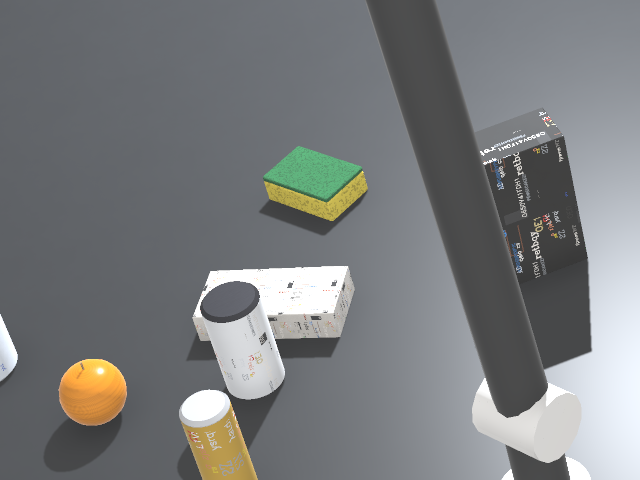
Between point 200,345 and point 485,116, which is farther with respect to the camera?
point 485,116

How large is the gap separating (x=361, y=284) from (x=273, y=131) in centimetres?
35.9

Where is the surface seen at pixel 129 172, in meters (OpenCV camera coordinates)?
(-0.245, -0.087, 2.652)

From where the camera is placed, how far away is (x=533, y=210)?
7.370 ft

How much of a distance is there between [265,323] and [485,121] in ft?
1.630

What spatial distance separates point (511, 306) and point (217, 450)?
0.390 metres

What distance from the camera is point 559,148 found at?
87.00 inches

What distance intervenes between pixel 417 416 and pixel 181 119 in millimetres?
710

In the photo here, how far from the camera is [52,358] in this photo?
2389 millimetres

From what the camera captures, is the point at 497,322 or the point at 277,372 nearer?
the point at 497,322

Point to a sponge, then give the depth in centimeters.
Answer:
(315, 183), 247.7 centimeters

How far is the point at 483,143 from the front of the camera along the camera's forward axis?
2.226 metres

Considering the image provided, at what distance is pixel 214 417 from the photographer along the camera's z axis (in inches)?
80.30

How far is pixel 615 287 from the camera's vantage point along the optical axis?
225.7 cm

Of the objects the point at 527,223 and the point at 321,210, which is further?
the point at 321,210

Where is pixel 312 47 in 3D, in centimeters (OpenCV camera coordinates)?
(-1.0, -26.0, 278.4)

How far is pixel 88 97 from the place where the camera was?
2817 mm

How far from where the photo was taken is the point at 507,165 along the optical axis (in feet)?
7.227
